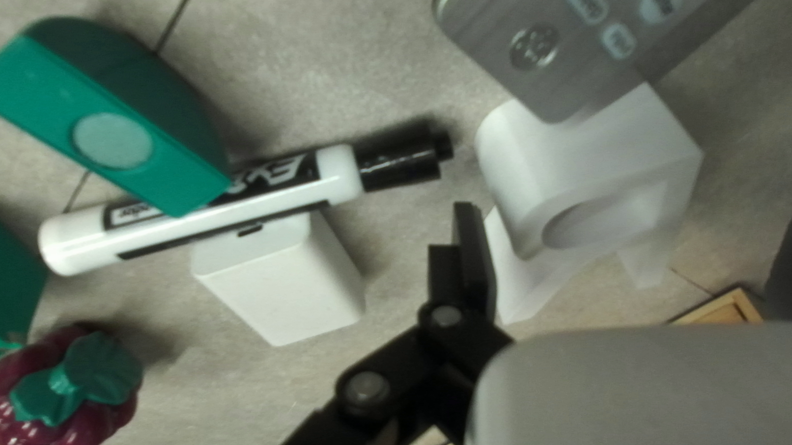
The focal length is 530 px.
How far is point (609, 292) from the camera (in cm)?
26.5
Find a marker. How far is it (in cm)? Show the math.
Pixel: (342, 174)
Edge pixels: (41, 253), (451, 146)
Span in the image = √((451 - 41)² + (253 - 146)²) = 424 px
True span ≈ 12.0 cm
Depth = focal length × true span / span in the image = 530 × 12.0 / 424 = 15.0 cm
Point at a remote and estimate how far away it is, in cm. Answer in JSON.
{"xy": [544, 44], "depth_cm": 11.4}
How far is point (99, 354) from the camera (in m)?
0.20
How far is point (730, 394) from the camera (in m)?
0.07
